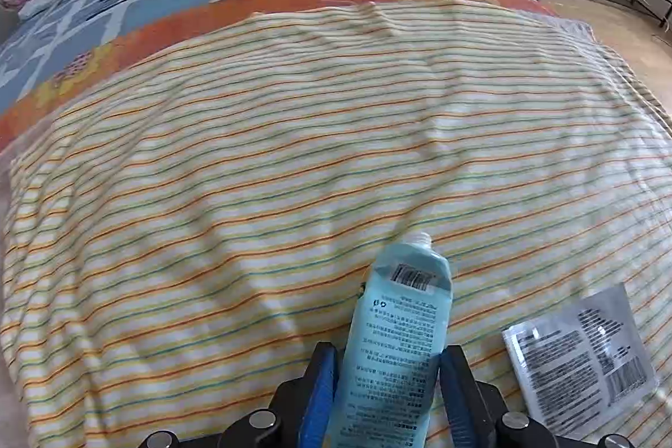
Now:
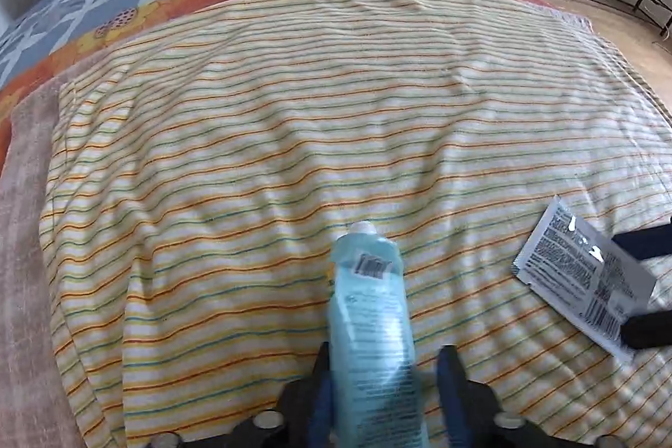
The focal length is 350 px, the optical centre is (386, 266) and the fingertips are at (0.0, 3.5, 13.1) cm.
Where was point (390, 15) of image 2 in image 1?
[355, 47]
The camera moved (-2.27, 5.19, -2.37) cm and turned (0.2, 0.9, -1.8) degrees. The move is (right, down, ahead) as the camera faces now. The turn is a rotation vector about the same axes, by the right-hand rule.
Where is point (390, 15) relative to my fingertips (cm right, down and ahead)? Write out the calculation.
Match in image 1: (355, 47)
Lens distortion: too large to triangulate
Depth by eye: about 22.2 cm
Right of the camera: about 0.3 cm
Down from the camera: about -19.6 cm
From the fingertips = (right, down, depth) - fingertips = (0.3, -19.6, 22.2) - (0.0, 3.5, 13.1) = (0.3, -23.1, 9.1) cm
Between the fingers? no
